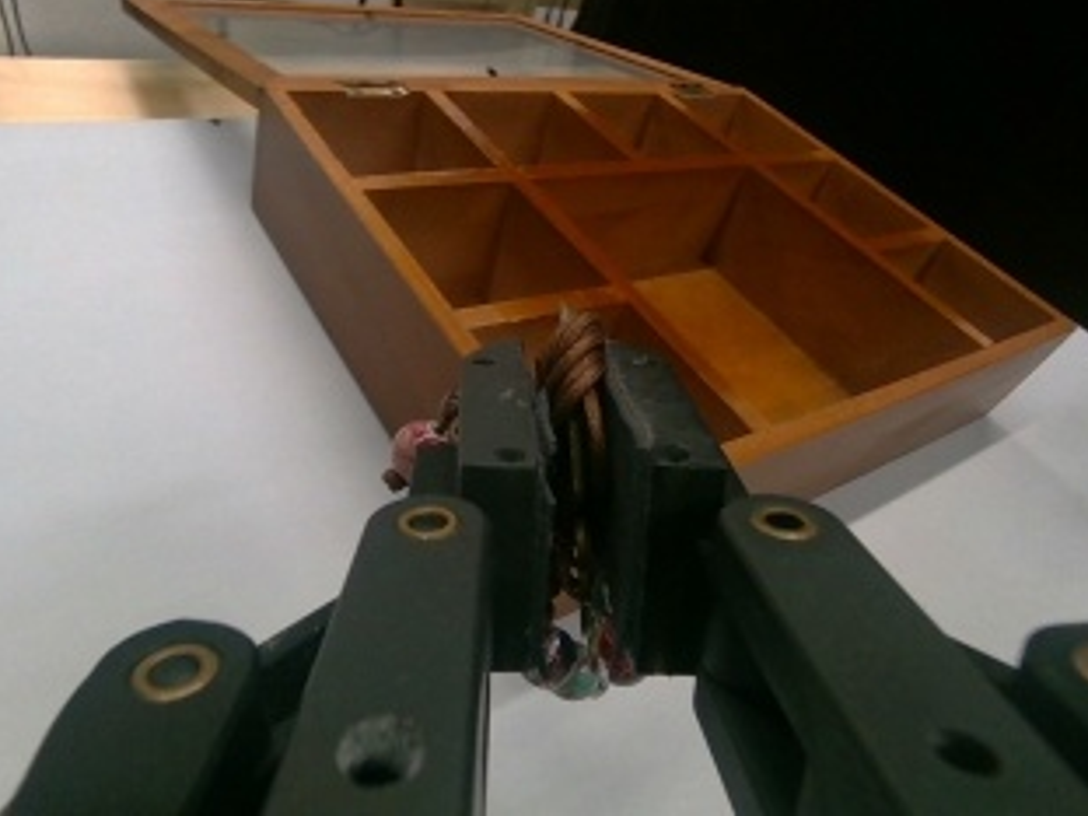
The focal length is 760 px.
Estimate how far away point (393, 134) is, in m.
0.29
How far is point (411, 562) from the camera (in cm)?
6.7
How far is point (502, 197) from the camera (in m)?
0.26
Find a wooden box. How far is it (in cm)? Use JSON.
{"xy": [509, 176], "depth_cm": 25.7}
